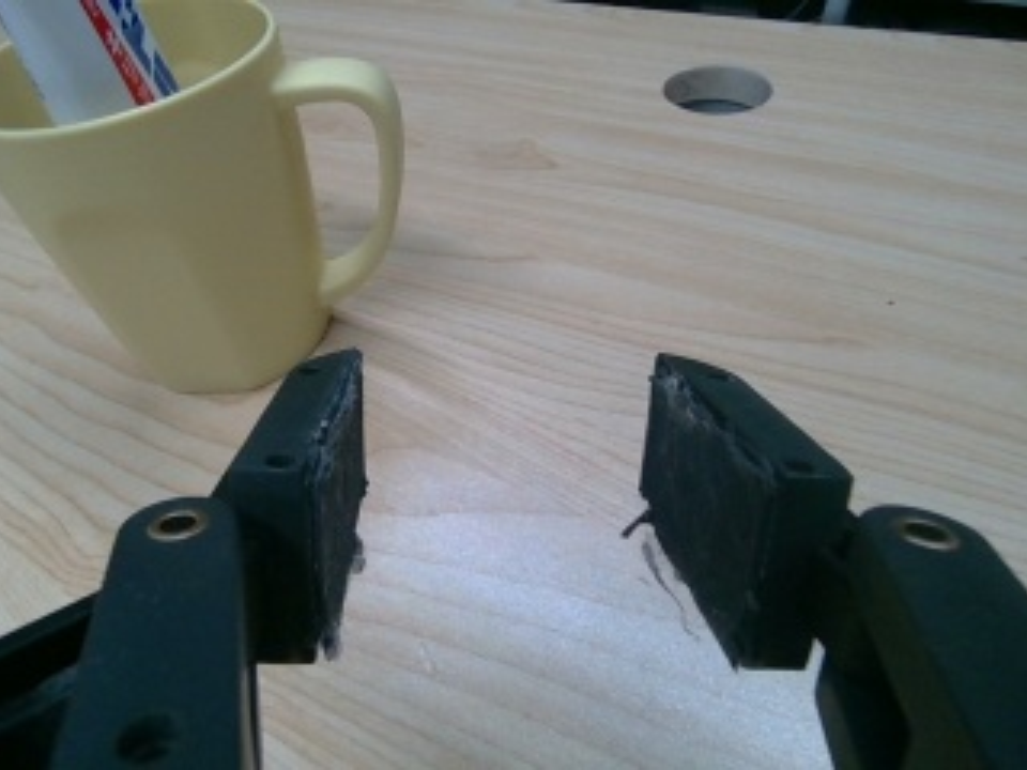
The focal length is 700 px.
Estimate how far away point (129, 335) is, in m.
0.214
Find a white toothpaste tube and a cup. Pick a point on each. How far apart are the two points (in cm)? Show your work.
White toothpaste tube: pixel (81, 40), depth ≈ 15.2 cm
Cup: pixel (158, 194), depth ≈ 17.1 cm
Gap across the image ≈ 3.0 cm
Depth gap = 17.1 - 15.2 = 1.9 cm
Total distance = sqrt(gap across the image^2 + depth gap^2) = sqrt(3.0^2 + 1.9^2) = 3.6 cm
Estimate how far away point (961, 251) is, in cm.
23.8
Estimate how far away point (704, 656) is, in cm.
16.1
